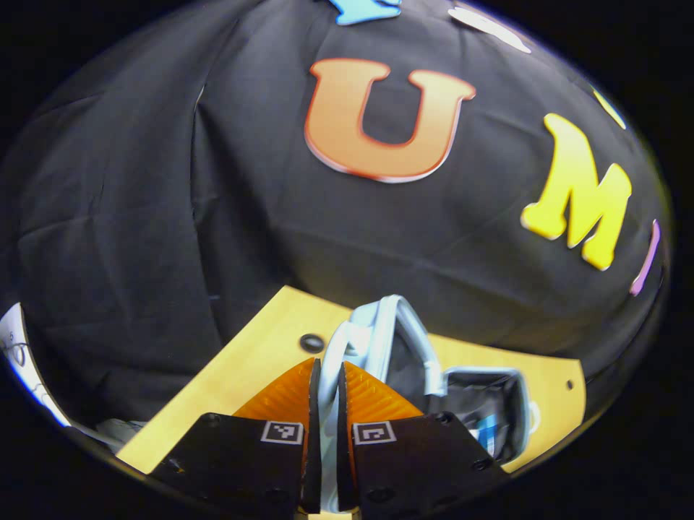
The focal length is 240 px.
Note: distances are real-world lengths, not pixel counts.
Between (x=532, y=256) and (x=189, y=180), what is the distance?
76.4 centimetres

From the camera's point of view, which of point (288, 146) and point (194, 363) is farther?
point (194, 363)

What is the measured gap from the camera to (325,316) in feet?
1.598

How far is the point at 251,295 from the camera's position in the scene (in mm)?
581

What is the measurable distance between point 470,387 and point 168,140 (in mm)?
882

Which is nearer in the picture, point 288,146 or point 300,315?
point 288,146

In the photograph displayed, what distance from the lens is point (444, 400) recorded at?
0.328 m

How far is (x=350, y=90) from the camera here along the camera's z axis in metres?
0.317

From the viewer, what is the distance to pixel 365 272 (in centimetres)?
47.9

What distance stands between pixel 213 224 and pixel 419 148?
480mm

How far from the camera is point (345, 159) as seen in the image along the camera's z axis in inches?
15.06

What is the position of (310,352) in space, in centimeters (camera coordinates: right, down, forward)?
(-6.6, 19.5, 39.4)

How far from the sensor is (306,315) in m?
0.475

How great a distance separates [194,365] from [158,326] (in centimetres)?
18.4

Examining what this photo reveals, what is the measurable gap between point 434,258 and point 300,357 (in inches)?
12.97

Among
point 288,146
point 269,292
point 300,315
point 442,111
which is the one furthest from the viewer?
point 269,292

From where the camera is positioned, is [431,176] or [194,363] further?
[194,363]

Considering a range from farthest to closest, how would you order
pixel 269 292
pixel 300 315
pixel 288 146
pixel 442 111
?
pixel 269 292 → pixel 300 315 → pixel 288 146 → pixel 442 111

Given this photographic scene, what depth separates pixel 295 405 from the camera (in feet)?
0.263

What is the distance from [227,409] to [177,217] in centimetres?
46.0

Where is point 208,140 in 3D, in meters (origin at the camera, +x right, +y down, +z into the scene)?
(-0.304, -0.310, 0.386)

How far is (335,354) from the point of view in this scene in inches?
5.29

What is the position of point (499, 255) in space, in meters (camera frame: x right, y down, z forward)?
(0.301, -0.012, 0.384)
